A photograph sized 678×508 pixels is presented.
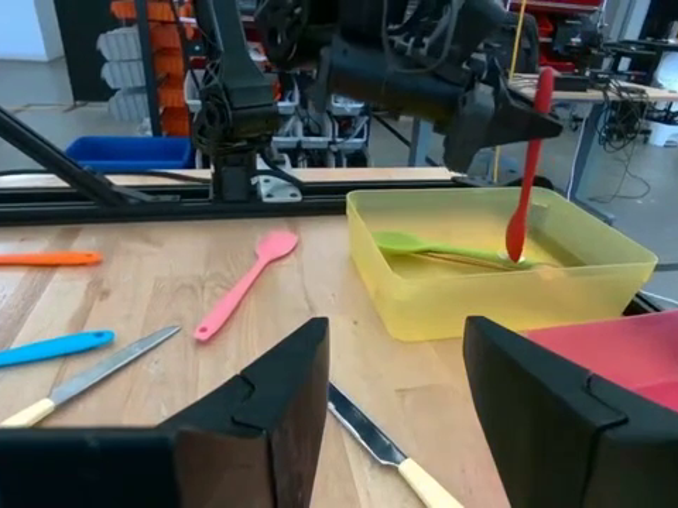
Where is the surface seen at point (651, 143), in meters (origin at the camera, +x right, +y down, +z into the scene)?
(3.027, -1.072, 4.276)

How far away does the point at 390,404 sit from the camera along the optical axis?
1.052 ft

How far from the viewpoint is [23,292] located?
0.414 meters

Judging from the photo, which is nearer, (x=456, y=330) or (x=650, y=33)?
(x=456, y=330)

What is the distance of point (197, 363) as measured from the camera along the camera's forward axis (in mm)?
347

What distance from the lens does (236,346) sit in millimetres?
366

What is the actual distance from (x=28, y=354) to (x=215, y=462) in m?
0.370

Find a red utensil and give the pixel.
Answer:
[528, 170]

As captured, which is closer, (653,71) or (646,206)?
(646,206)

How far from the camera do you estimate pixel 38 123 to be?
345.8 centimetres

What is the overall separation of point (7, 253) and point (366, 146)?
1899 millimetres

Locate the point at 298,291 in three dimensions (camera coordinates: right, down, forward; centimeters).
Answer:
(-3.8, 3.6, 43.9)

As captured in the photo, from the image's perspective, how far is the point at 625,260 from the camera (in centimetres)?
41.8

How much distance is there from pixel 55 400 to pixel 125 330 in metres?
0.081

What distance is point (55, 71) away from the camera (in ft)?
15.183

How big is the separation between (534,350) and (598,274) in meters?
0.339

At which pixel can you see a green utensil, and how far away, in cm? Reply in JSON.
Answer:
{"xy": [441, 251], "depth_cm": 49.2}

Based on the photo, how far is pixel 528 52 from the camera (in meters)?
2.850

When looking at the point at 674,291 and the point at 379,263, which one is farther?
the point at 674,291
